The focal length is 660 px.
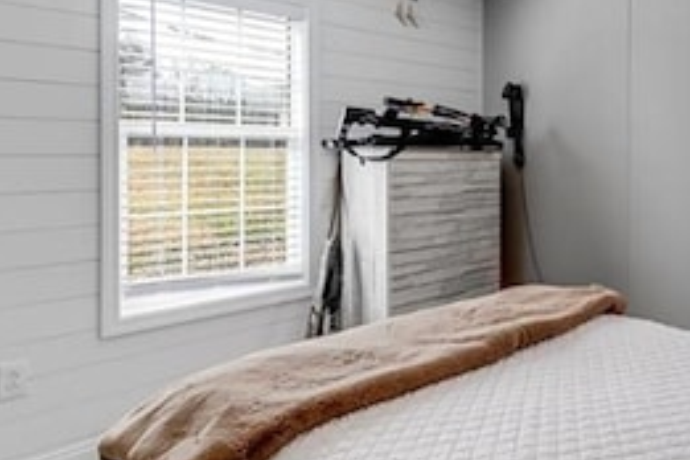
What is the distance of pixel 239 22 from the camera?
3.33m

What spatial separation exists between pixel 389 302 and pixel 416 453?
2.04 meters

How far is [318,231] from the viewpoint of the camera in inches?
143

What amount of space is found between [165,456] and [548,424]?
0.76 m

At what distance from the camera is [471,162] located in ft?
11.8

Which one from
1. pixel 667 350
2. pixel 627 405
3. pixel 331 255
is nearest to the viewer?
pixel 627 405

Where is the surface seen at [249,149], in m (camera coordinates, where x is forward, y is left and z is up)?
(3.46, 0.41, 0.41)

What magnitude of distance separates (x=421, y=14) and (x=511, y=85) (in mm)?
680

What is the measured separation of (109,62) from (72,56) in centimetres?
13

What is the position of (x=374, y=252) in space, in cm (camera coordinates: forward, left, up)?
(340, -18, -10)

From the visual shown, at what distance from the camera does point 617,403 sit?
140 centimetres

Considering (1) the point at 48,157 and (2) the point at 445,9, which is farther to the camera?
(2) the point at 445,9

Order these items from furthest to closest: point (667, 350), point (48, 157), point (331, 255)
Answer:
point (331, 255) > point (48, 157) > point (667, 350)

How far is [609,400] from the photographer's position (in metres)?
1.42

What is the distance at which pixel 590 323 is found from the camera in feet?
6.68

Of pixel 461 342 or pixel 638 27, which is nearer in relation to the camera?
pixel 461 342

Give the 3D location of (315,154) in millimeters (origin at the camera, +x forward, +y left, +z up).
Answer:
(3547, 109, 402)

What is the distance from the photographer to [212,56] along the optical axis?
329cm

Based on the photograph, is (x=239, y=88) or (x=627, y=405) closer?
(x=627, y=405)

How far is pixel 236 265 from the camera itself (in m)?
3.49

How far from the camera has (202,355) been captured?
3360 mm

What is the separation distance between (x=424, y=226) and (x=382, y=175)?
14.0 inches

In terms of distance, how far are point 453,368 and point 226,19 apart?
225cm
